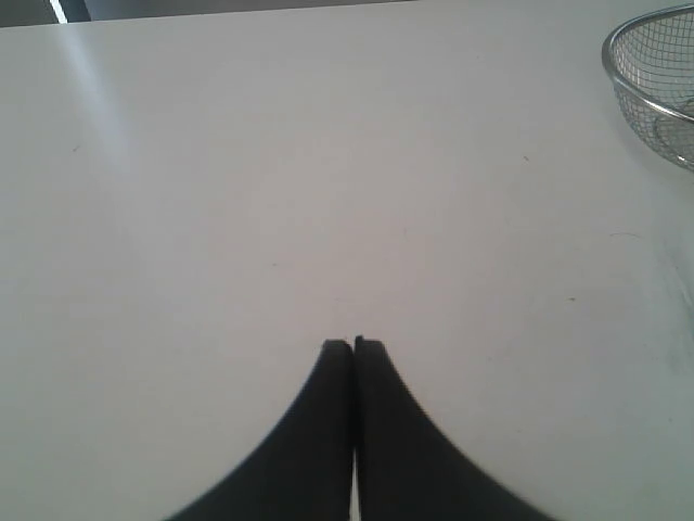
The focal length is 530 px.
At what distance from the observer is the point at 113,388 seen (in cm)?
26.4

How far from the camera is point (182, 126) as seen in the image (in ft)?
1.496

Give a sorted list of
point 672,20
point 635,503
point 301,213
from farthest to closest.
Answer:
1. point 672,20
2. point 301,213
3. point 635,503

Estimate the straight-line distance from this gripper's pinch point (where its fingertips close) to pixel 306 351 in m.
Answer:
0.158

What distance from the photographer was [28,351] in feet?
0.925

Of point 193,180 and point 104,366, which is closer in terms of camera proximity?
point 104,366

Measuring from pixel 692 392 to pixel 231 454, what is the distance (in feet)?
0.684

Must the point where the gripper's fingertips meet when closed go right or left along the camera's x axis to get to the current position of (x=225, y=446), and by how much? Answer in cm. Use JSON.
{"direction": "left", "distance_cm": 5.5}

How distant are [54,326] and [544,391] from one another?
25.6 centimetres

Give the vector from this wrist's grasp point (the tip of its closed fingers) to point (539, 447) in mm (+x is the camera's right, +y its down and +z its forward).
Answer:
(81, 58, 109)

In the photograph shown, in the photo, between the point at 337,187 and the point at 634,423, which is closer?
the point at 634,423

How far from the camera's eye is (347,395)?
0.092 metres

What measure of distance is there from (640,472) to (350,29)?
1.686 ft

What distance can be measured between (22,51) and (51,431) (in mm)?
513

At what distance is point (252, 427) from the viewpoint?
0.245 meters

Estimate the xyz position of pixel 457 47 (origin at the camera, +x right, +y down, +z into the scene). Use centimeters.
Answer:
(11.3, -19.2, 54.4)

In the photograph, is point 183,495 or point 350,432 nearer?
point 350,432

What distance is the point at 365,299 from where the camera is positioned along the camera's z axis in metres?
0.298

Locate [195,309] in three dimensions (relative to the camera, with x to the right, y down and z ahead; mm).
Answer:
(-84, 41, 299)

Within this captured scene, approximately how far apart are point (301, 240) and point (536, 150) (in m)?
0.191

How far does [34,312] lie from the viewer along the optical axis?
303mm

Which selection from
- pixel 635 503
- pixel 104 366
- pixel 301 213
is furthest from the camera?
pixel 301 213

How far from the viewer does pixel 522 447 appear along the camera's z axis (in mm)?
229

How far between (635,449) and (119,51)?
59.2 cm

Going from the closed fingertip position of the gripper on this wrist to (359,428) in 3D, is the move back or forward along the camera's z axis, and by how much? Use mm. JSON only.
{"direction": "back", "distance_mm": 28}

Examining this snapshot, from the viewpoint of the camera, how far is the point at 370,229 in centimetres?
34.2

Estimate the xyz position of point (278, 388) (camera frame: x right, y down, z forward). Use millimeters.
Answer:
(-33, 73, 259)
